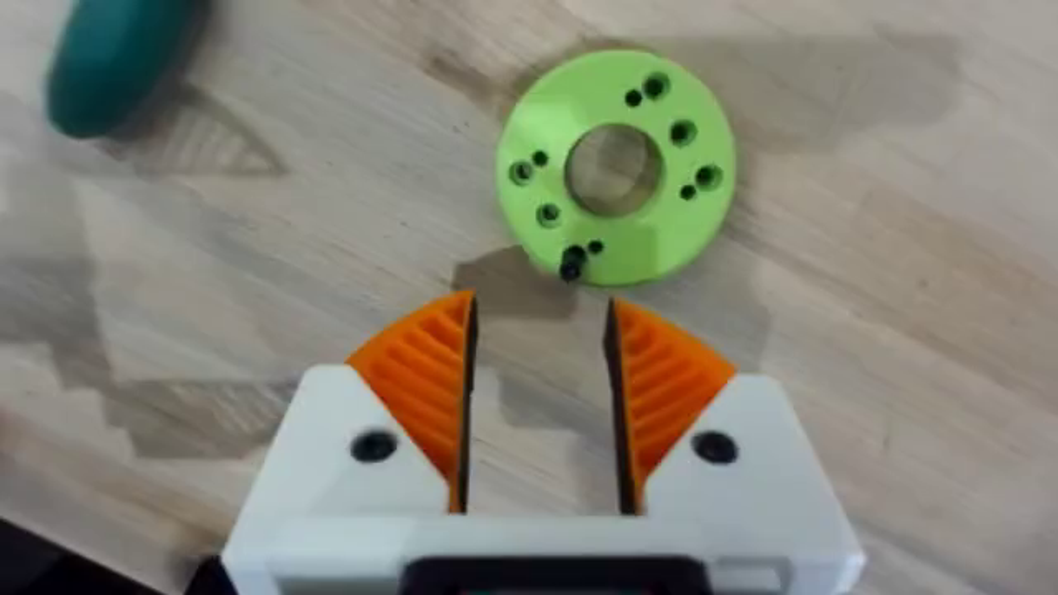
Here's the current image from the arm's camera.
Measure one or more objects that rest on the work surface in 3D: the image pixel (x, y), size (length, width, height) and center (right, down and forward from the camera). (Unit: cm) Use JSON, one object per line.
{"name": "green plastic disc", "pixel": [650, 93], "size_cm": [8.8, 8.6, 2.0], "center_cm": [3.3, -5.0, 23.6]}

